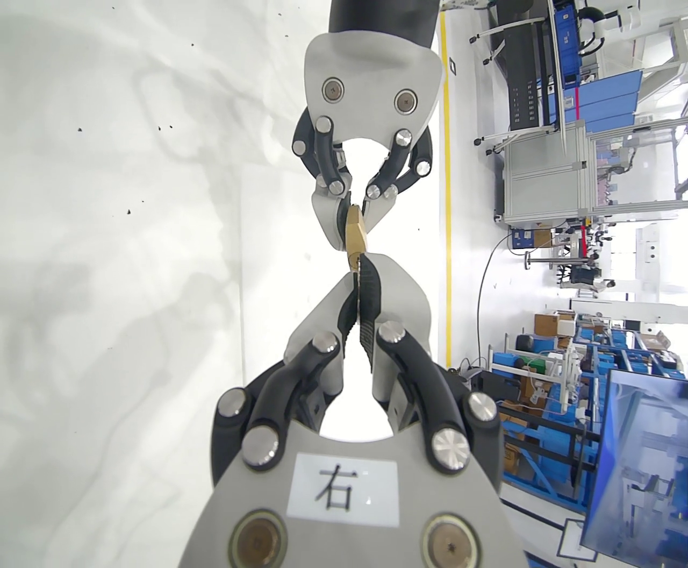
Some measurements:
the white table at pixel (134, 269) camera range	0.20 metres
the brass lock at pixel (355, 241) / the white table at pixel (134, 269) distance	0.18 metres
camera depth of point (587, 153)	2.17 metres
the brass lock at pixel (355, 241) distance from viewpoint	0.15 metres
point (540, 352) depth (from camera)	3.35 metres
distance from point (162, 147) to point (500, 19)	4.06 metres
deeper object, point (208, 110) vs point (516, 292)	point (516, 292)
